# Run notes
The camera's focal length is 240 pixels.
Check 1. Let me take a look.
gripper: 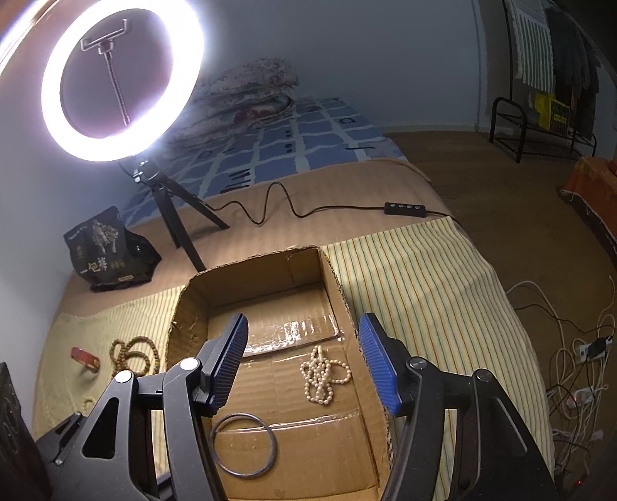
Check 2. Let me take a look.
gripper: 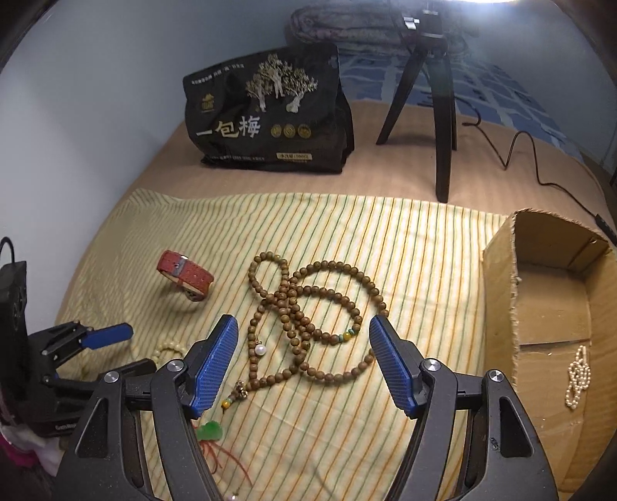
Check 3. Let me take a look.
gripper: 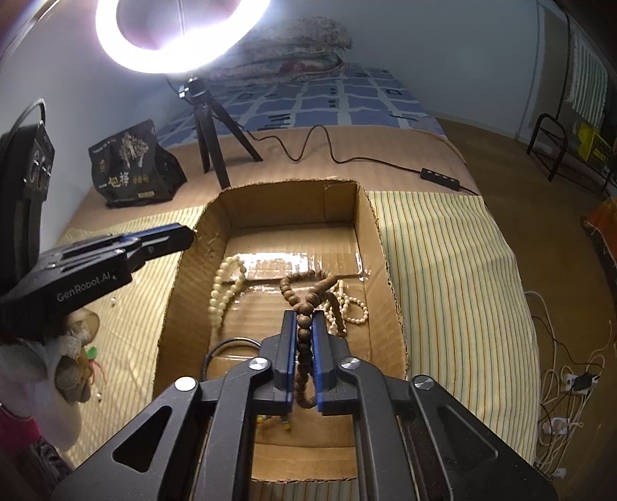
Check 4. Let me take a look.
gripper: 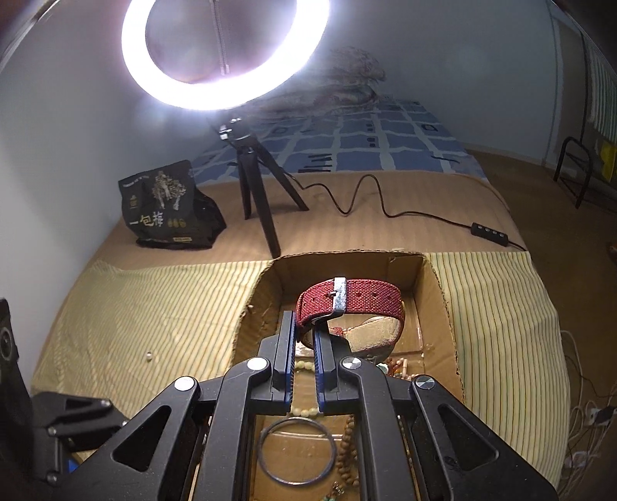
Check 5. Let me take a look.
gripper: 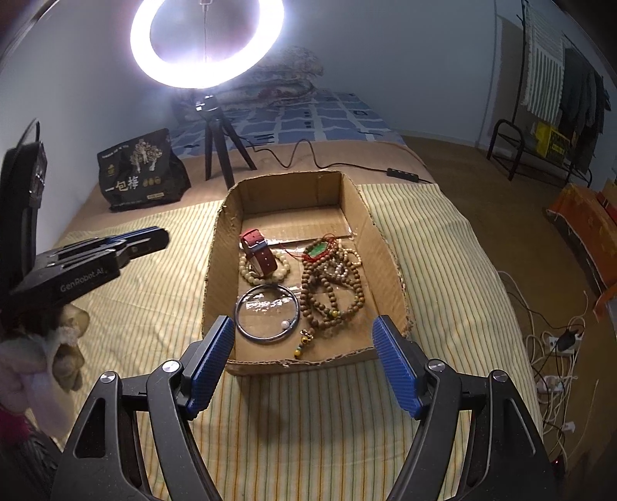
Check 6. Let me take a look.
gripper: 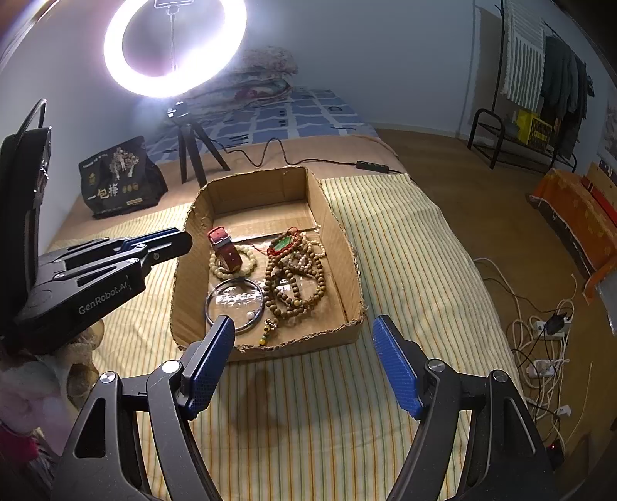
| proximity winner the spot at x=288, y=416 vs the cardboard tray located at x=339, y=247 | the spot at x=288, y=416 |
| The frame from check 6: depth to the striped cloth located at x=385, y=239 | 31.7 cm |
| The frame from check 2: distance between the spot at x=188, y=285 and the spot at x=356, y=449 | 19.0 cm |
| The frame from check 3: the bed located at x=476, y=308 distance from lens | 19.8 cm |
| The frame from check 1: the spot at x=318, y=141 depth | 67.4 cm |
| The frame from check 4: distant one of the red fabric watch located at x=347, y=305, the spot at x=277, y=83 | the spot at x=277, y=83 |
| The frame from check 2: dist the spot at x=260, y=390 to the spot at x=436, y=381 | 13.5 cm |
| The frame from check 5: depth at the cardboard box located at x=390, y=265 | 22.2 cm |
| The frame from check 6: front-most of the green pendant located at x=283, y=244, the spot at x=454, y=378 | the spot at x=454, y=378 |
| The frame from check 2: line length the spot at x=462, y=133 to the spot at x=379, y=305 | 31.9 cm |
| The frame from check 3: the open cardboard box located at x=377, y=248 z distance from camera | 19.4 cm |
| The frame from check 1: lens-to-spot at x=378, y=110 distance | 129.7 cm |
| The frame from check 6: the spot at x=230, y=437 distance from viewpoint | 16.6 cm |
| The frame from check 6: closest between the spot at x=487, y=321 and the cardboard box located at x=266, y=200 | the spot at x=487, y=321 |
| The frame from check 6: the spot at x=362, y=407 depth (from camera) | 18.1 cm |
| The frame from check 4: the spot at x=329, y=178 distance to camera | 47.7 cm |
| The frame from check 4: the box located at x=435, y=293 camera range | 18.9 cm |
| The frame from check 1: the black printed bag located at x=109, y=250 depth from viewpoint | 34.2 cm |
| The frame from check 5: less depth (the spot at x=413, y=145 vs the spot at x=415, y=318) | the spot at x=415, y=318 |
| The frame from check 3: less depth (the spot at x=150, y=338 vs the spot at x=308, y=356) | the spot at x=308, y=356 |
